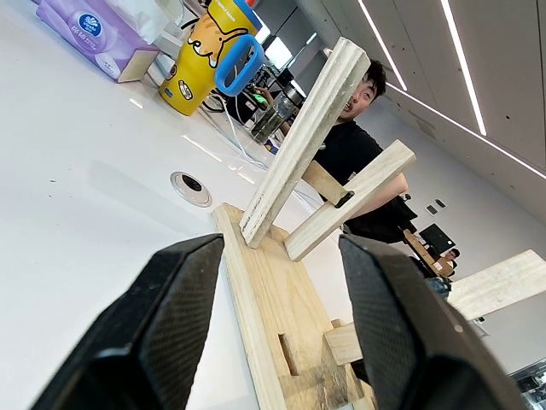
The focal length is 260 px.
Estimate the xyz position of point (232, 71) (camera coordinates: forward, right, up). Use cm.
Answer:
(44.0, -7.8, 25.9)

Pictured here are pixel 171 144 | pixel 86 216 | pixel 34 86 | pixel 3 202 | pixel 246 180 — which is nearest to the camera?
pixel 3 202

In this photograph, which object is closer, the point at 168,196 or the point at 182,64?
the point at 168,196

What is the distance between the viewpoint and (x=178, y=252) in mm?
74

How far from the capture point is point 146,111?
14.92 inches

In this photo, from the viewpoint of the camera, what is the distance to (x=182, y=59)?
43.6 cm

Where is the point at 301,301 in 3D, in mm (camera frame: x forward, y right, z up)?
(285, 26, -85)

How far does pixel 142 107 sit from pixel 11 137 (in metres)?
0.22

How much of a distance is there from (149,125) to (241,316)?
29.6cm

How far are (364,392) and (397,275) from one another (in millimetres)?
253

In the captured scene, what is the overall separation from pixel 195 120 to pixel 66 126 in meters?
0.29

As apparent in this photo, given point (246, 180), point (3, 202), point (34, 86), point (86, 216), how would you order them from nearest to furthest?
point (3, 202) < point (86, 216) < point (34, 86) < point (246, 180)

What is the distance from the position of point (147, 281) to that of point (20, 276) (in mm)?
131

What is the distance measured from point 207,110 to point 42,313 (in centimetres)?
56.6

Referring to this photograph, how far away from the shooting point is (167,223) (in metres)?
0.25

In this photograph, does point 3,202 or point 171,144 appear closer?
point 3,202

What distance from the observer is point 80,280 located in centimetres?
16.0

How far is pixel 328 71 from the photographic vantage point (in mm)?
233

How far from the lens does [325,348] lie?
258 mm

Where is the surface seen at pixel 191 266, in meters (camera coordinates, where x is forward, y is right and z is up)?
(0.073, -0.025, -0.012)

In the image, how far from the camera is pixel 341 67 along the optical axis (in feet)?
0.74

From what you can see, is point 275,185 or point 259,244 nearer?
point 275,185

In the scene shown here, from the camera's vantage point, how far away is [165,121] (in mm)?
404
